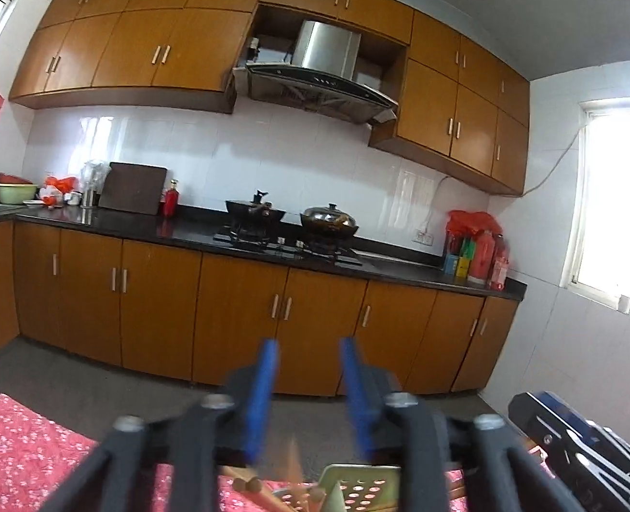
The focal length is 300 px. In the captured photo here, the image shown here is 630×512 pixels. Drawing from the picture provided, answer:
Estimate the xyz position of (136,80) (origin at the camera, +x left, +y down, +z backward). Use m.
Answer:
(0.924, -0.941, -1.141)

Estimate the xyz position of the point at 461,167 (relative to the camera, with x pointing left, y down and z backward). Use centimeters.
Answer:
(-93.3, -57.9, -167.7)

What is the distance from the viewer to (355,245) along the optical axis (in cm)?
193.5

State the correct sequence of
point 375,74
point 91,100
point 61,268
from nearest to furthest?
point 61,268 < point 91,100 < point 375,74

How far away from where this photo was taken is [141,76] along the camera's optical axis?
3.751 ft

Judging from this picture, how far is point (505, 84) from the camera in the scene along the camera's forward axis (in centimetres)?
156.0

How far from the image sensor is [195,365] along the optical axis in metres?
1.286

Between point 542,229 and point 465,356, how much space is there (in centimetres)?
100.1

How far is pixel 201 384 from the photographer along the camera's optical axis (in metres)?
1.338

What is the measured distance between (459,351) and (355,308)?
0.798 m

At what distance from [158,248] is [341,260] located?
86.5cm

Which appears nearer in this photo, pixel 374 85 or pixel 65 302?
pixel 65 302

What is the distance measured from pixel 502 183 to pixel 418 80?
889 mm

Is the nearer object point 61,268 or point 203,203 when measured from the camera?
point 61,268

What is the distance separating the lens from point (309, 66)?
1373mm

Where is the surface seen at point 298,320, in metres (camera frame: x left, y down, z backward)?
(0.075, 0.298, -1.343)

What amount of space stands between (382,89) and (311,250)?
47.39 inches

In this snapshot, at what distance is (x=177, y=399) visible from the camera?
3.907ft

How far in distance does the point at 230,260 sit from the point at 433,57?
1.680 meters

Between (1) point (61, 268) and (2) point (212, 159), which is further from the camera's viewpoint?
(2) point (212, 159)

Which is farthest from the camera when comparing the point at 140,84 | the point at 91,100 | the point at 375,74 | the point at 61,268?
the point at 375,74

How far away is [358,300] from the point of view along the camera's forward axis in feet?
4.546

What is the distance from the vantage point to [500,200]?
6.486ft
